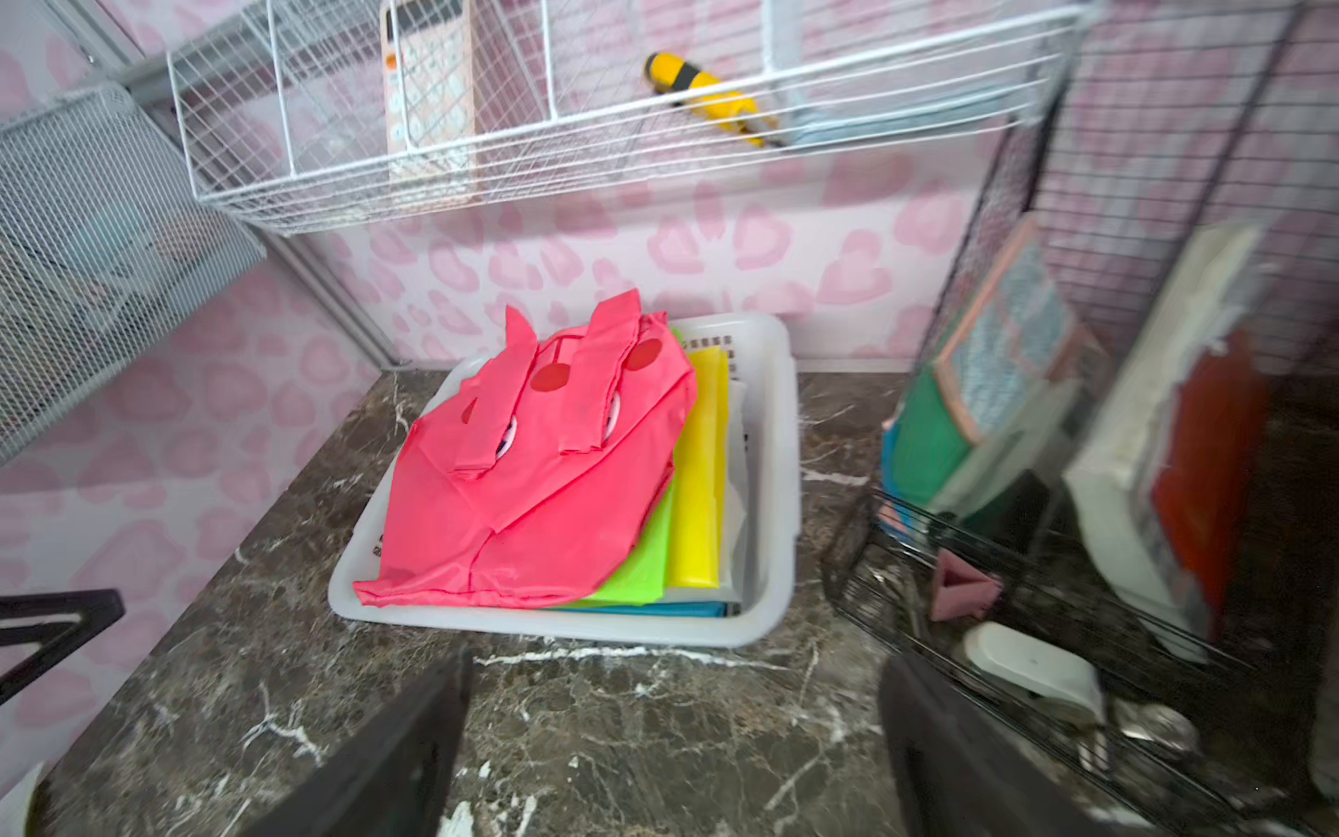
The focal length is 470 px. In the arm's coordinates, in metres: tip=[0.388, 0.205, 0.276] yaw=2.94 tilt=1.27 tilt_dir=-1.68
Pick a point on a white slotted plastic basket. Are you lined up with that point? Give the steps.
White slotted plastic basket: pixel (750, 335)
Going straight down, the gripper lands: below the image
Offset right in the image ~ 0.032 m
Offset up in the image ~ 0.312 m
Image right, in the arm's axes = (cos(yaw), sin(yaw)) = (cos(2.94), sin(2.94)) = (-0.980, 0.200)
Image up, in the arm's axes = (-sin(yaw), cos(yaw)) = (-0.200, -0.980)
Move = offset right * image right + offset up * image up = 0.032 * (-0.980, 0.200) + 0.312 * (-0.200, -0.980) = (-0.094, -0.299) m
Target = tip + move = (0.388, 0.205) + (-0.094, -0.299) = (0.294, -0.094) m
Length of the move = sqrt((-0.094)**2 + (-0.299)**2) = 0.313 m
Lined up (within 0.02 m)? 0.313 >= 0.02, so no
